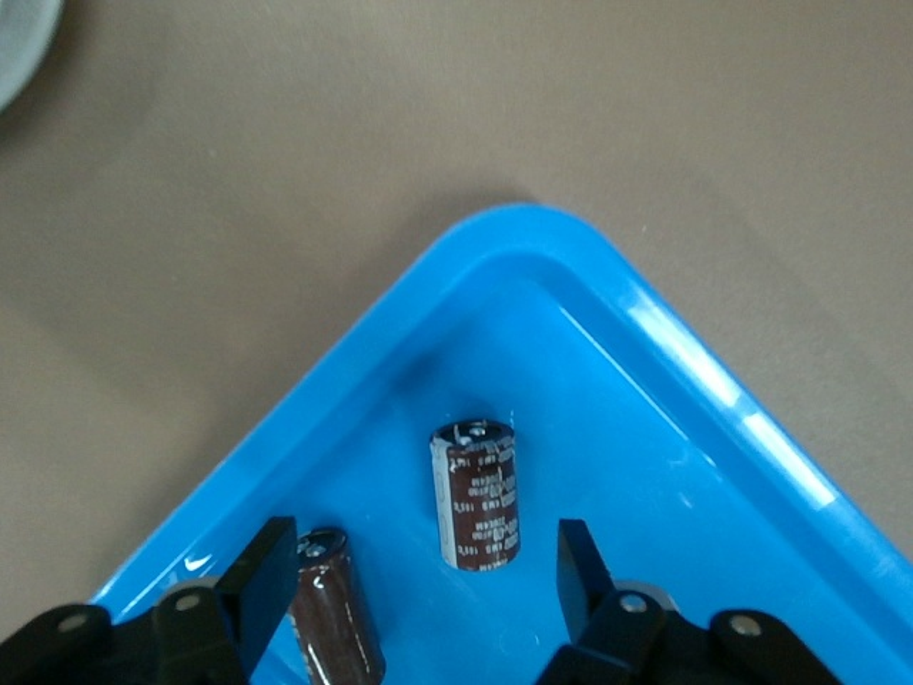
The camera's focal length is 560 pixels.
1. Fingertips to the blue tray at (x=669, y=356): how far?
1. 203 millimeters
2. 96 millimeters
2
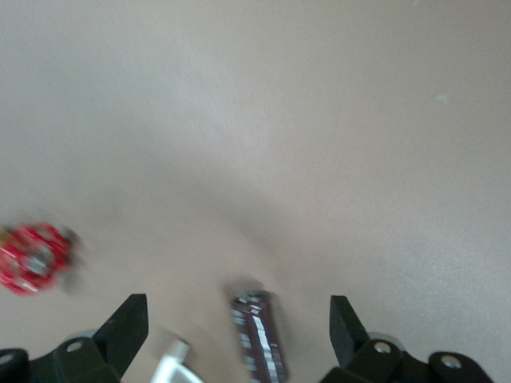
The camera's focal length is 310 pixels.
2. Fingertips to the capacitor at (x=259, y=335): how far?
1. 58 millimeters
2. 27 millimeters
1
